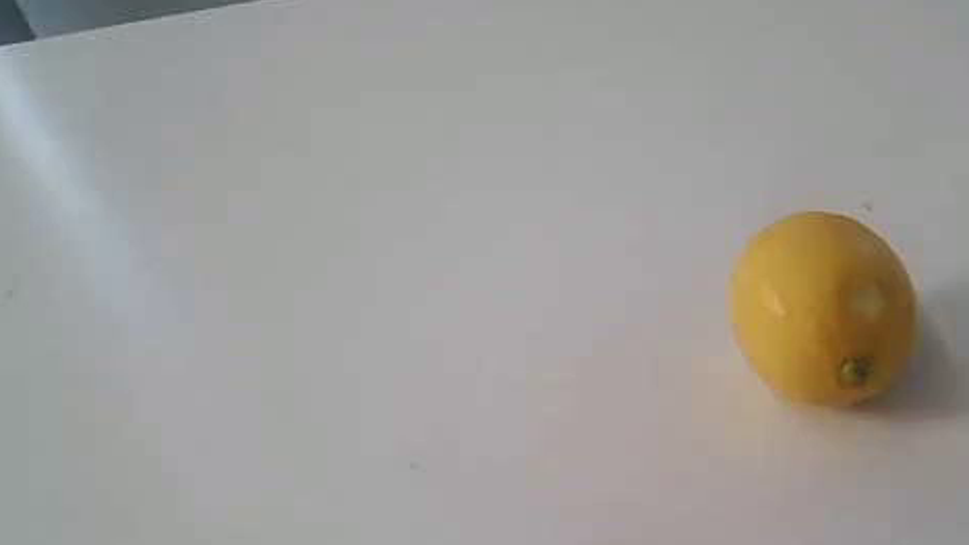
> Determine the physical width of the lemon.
5.1 centimetres
